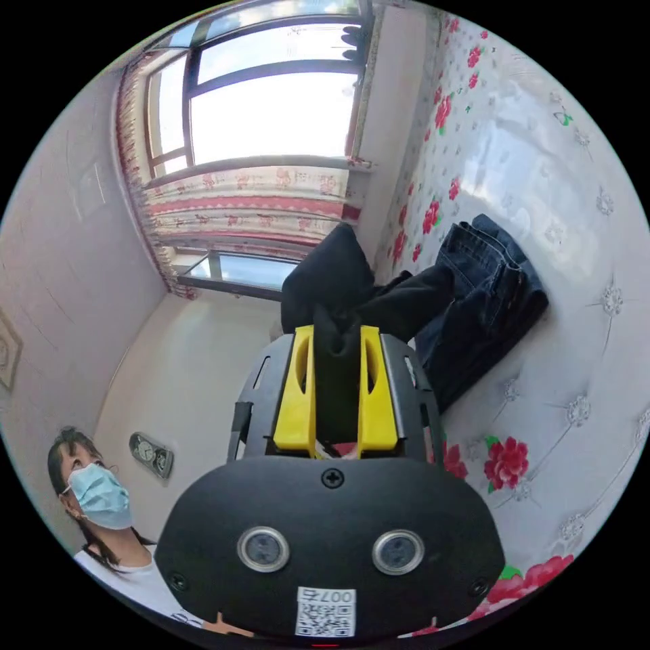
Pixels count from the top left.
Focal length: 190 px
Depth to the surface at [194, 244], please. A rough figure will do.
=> ~149 centimeters
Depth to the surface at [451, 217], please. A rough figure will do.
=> ~42 centimeters
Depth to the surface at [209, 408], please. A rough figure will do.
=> ~130 centimeters
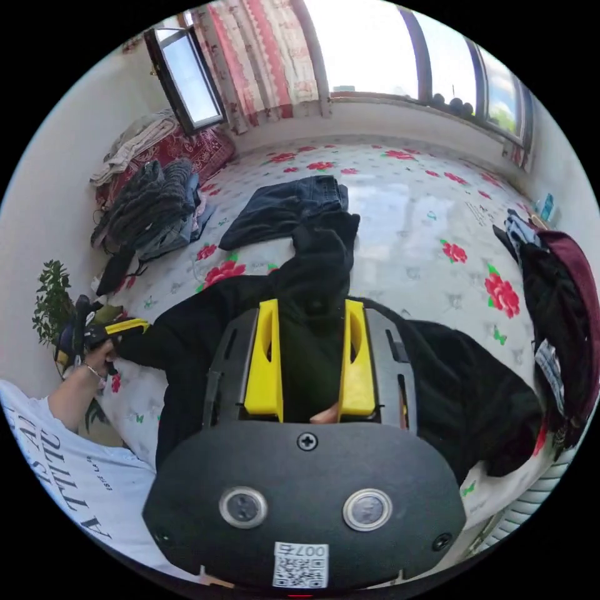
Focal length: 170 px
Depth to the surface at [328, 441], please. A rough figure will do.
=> ~4 centimeters
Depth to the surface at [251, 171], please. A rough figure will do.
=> ~84 centimeters
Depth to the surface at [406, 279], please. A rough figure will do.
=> ~32 centimeters
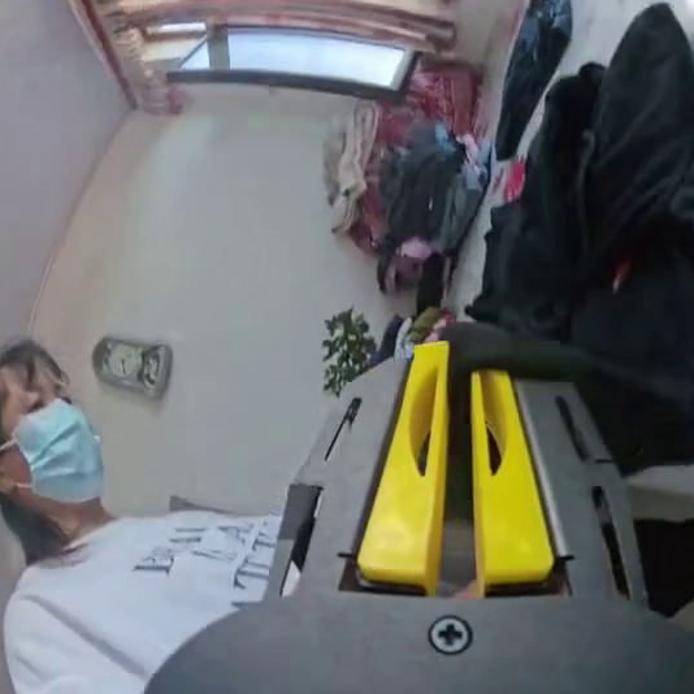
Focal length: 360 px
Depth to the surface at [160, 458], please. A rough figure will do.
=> ~181 centimeters
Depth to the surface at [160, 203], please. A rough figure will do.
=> ~202 centimeters
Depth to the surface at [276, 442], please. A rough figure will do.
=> ~177 centimeters
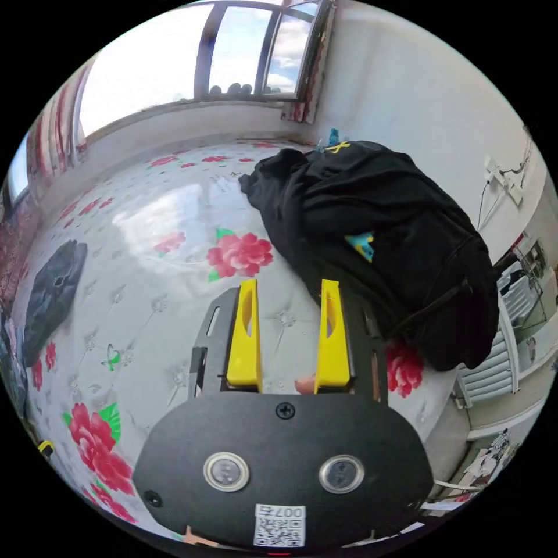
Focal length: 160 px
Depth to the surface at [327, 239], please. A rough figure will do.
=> ~35 centimeters
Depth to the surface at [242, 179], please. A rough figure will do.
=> ~63 centimeters
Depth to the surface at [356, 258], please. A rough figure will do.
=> ~33 centimeters
